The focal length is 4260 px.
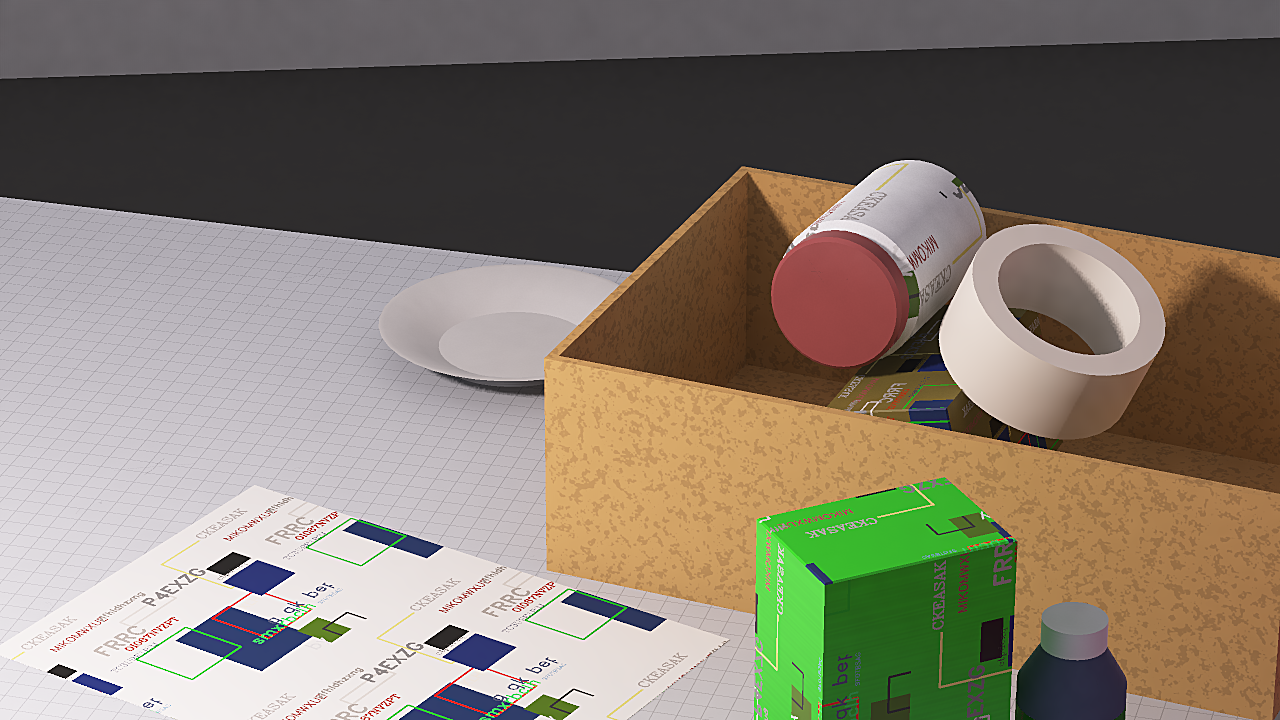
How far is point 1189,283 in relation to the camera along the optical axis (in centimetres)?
224.2

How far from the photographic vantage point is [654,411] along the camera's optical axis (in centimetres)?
210.1

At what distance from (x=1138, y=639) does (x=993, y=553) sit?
20.9cm

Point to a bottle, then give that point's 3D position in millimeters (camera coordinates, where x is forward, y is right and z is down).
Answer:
[1071, 669], at (1905, 193, 138)

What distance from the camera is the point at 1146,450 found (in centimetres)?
228.0

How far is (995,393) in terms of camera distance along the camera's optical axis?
6.952ft

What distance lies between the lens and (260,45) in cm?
464.8

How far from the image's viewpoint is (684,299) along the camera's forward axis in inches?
89.25

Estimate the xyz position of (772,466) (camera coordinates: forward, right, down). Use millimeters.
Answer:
(2087, 65, 52)

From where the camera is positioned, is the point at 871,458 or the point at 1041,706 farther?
the point at 871,458

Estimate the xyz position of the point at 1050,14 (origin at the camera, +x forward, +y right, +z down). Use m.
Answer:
(4.710, 0.453, -0.382)

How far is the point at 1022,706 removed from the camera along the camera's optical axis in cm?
192.1

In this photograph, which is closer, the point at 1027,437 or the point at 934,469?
the point at 934,469

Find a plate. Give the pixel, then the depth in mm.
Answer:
(491, 320), 2422 mm

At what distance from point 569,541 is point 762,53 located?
8.494ft

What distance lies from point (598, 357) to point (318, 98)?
8.069 ft

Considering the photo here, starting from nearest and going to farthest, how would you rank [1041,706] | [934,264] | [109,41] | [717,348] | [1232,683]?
[1041,706] → [1232,683] → [934,264] → [717,348] → [109,41]

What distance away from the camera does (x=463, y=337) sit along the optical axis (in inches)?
94.59
